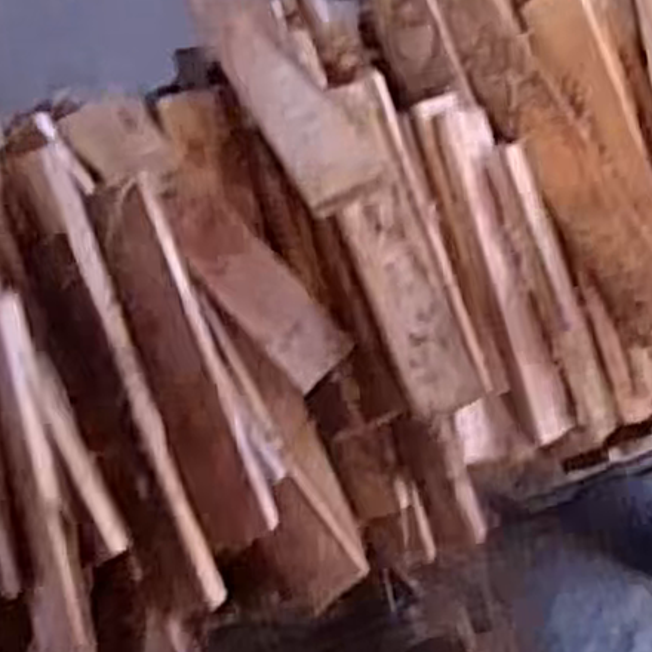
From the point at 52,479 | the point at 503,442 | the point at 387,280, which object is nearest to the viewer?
the point at 52,479

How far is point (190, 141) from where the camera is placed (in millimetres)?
1023

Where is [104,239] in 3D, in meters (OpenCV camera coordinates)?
(-0.181, -0.071, 0.902)

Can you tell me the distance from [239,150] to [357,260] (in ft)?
0.557

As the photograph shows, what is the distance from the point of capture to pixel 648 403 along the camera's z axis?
1062 millimetres

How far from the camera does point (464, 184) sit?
3.320ft

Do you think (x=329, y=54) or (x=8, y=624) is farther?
(x=329, y=54)

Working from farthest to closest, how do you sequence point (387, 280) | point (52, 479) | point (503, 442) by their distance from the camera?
point (503, 442) > point (387, 280) > point (52, 479)

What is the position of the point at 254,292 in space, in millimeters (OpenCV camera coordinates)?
(-63, -29, 965)

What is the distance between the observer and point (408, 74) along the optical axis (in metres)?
1.080

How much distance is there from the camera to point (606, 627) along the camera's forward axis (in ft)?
3.520

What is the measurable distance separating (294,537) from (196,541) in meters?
0.094

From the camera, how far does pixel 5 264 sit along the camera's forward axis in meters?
0.904

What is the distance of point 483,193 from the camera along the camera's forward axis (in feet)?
3.332

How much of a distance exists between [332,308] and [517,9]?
0.373m

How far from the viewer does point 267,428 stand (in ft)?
3.075

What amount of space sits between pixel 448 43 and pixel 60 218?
0.436 meters

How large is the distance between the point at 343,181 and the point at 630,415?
1.332ft

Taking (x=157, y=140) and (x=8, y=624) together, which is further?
(x=157, y=140)

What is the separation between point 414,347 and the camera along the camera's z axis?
0.946 m

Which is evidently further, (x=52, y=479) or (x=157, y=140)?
(x=157, y=140)

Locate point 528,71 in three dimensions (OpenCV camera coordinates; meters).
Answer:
(0.200, -0.251, 1.061)

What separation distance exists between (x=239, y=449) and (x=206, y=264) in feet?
0.565
